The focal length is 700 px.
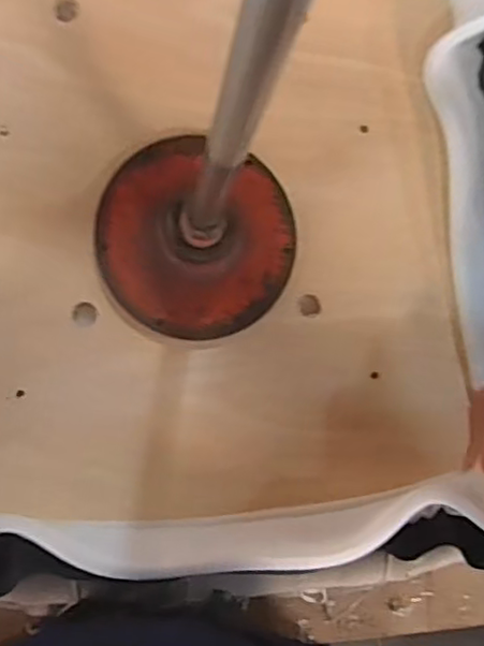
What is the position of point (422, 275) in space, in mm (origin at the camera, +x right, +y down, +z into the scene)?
(140, -34, 558)

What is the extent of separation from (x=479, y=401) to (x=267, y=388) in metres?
0.167

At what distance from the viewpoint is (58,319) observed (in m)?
0.519

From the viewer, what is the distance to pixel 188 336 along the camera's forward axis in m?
0.521

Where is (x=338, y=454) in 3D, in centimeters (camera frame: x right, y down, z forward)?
(7.4, 10.3, 53.0)

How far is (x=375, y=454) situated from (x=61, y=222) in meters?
0.293

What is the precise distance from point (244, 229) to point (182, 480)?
7.42 inches

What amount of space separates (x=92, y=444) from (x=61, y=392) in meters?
0.045

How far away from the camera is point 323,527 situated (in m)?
0.477

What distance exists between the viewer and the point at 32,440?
0.506m

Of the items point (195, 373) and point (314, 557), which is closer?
point (314, 557)

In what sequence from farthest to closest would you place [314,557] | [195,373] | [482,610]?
[482,610] > [195,373] > [314,557]

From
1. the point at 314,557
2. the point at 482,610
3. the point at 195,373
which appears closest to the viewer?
the point at 314,557

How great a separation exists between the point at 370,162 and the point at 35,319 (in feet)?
0.921

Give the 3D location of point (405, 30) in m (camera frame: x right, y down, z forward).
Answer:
(0.128, -0.225, 0.590)

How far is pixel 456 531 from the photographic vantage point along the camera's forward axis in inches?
19.60

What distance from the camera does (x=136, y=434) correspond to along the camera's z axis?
0.505 metres

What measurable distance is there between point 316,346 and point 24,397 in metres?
0.223

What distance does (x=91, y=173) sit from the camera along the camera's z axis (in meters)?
0.523

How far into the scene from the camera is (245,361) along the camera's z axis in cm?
53.4

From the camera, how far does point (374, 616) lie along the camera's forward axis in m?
0.563

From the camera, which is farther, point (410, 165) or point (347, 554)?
point (410, 165)
